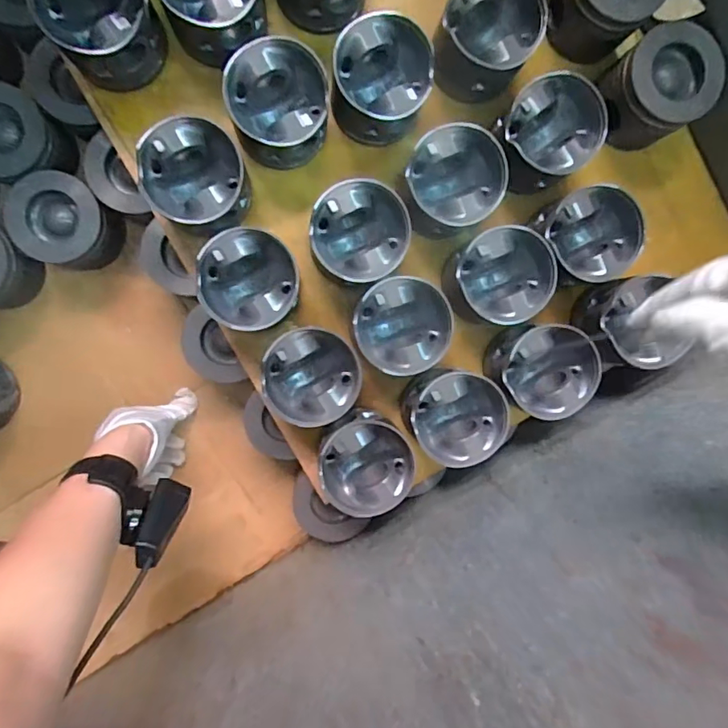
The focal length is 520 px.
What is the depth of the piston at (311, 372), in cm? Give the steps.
Edges: (261, 377), (362, 377)
Real size ~ 9.7 cm
Size in the image = 362 - 261 = 101 px
Depth = focal length * real size / size in the image = 520 * 9.7 / 101 = 49.9 cm
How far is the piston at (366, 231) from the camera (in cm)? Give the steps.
Edges: (361, 178), (361, 284)
Real size ~ 10.1 cm
Size in the image = 284 - 178 = 106 px
Depth = focal length * real size / size in the image = 520 * 10.1 / 106 = 49.5 cm
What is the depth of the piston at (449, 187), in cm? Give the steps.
Edges: (455, 122), (455, 234)
Real size ~ 10.7 cm
Size in the image = 234 - 122 = 112 px
Depth = focal length * real size / size in the image = 520 * 10.7 / 112 = 49.7 cm
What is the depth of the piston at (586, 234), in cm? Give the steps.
Edges: (567, 194), (627, 271)
Real size ~ 9.8 cm
Size in the image = sqrt((627 - 567)**2 + (271 - 194)**2) = 98 px
Depth = focal length * real size / size in the image = 520 * 9.8 / 98 = 52.0 cm
